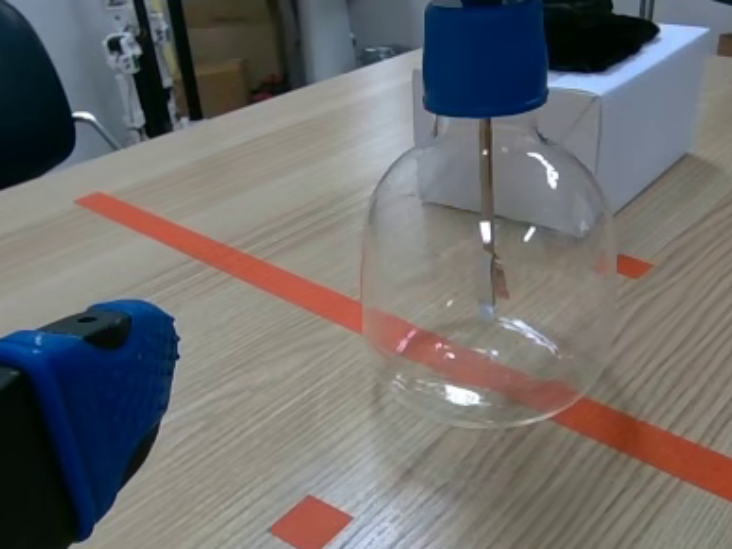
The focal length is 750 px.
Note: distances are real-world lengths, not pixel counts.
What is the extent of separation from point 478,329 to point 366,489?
2.68 inches

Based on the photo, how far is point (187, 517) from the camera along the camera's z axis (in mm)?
248

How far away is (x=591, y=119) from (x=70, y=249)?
0.301 metres

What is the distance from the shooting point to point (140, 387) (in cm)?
10.8

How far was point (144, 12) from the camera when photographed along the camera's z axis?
5.322 ft

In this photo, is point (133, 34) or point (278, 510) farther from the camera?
point (133, 34)

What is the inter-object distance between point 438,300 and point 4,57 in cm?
73.5

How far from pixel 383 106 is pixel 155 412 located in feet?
1.839

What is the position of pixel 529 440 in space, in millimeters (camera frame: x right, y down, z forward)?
(60, 61, 267)

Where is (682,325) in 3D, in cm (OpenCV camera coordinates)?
(14.2, 2.3, 32.5)

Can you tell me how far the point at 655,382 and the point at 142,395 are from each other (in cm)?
23.7

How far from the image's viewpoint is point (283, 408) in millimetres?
297

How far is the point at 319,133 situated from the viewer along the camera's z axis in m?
0.599

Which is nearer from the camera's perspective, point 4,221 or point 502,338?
point 502,338

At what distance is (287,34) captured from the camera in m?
2.416

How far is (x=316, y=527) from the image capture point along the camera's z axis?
9.43 inches

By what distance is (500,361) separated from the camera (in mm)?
246

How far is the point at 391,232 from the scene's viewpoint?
0.254m

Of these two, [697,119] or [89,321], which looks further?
[697,119]

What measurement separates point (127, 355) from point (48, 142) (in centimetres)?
82.0

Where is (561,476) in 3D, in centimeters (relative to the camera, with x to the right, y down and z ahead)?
(6.8, 7.0, 25.0)

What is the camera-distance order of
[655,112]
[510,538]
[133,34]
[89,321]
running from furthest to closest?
[133,34] > [655,112] > [510,538] > [89,321]

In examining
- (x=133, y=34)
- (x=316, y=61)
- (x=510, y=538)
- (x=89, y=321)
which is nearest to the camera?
(x=89, y=321)
